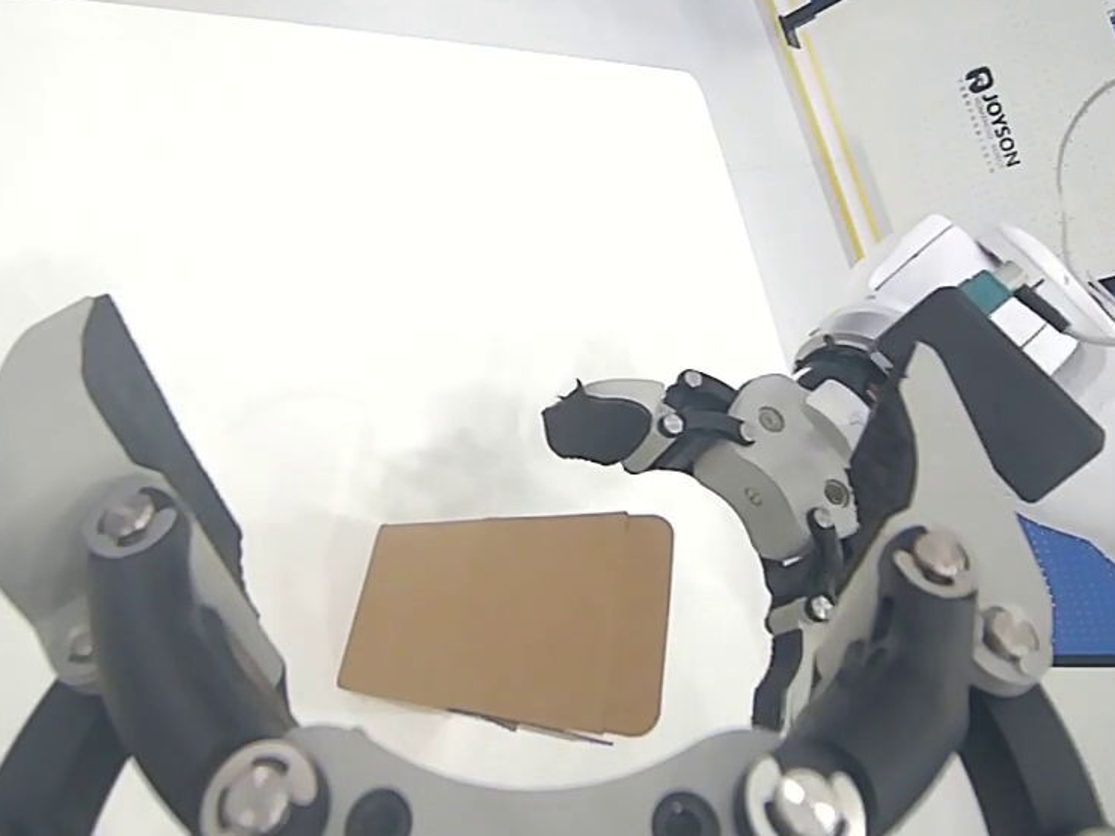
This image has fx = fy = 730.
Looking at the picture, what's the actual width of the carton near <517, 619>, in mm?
76 mm
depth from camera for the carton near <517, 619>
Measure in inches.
11.0 in
